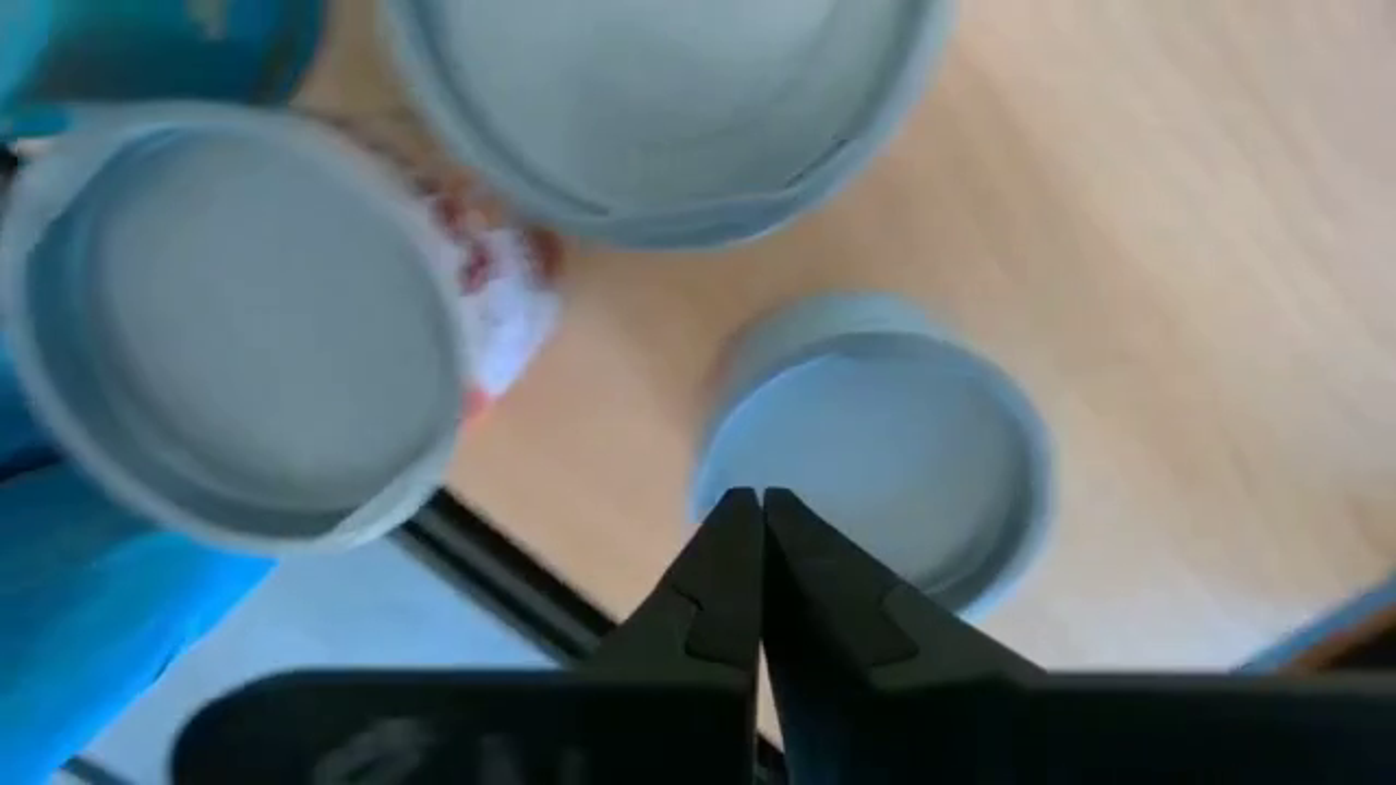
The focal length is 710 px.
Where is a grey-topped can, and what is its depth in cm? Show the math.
Position in the image: (873, 439)
Edge pixels: (726, 379), (1050, 503)
Size in the image = sqrt((1050 - 726)**2 + (503 - 379)**2) = 347 px
Real size ~ 7.6 cm
Depth = focal length * real size / size in the image = 710 * 7.6 / 347 = 15.6 cm
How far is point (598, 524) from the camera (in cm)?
17.4
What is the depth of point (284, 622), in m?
0.251
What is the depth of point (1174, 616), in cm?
17.3
